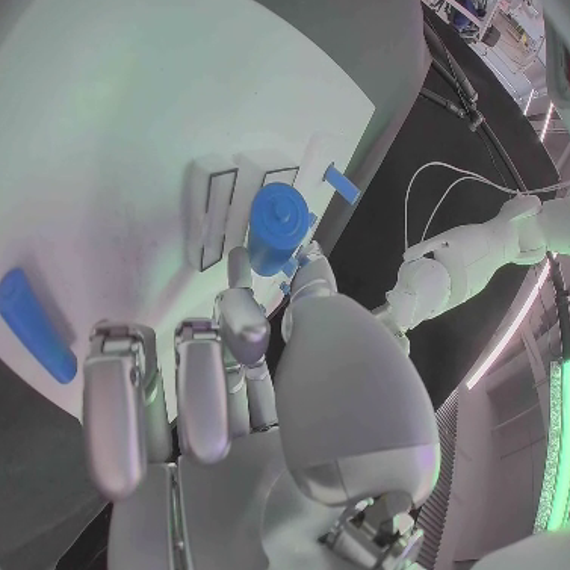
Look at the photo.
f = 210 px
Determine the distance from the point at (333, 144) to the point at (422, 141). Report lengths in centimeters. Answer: Around 55.9 centimeters.
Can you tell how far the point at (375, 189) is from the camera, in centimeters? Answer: Around 67.8 centimeters.
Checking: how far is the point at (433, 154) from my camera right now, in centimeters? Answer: Around 52.0 centimeters.
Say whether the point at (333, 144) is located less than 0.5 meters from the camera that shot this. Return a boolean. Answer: True
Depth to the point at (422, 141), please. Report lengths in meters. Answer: Around 0.520 meters.
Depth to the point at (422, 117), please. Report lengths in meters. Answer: Around 0.486 meters.
